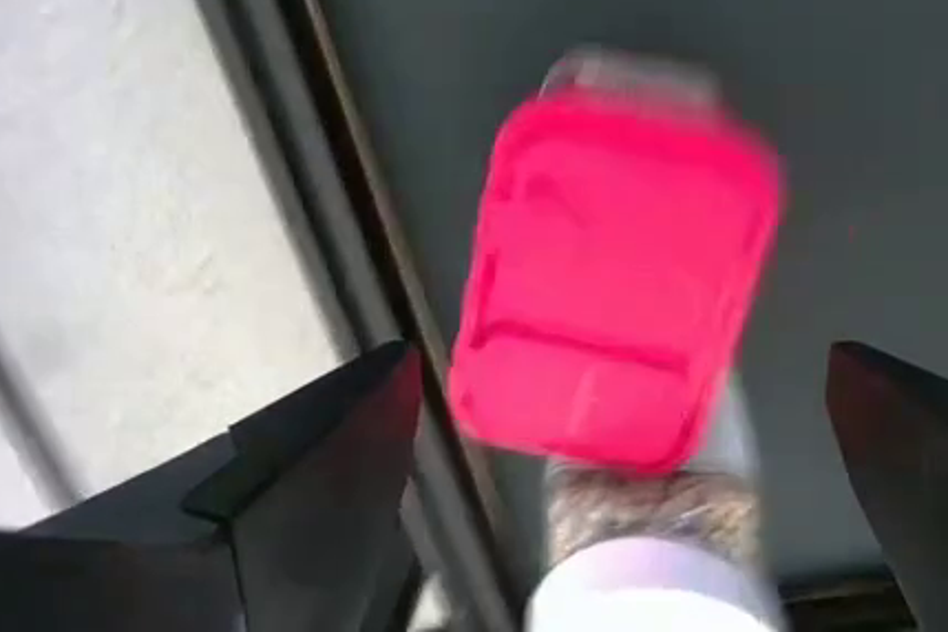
Question: How far forward until the jaws are level with the pink pack at (613, 279)? In cm, please. Number only.
Answer: 1.4

Question: L/R offset to the pink pack at (613, 279) from the tips? In cm, please. Number only. Positive means right.
Answer: -0.3

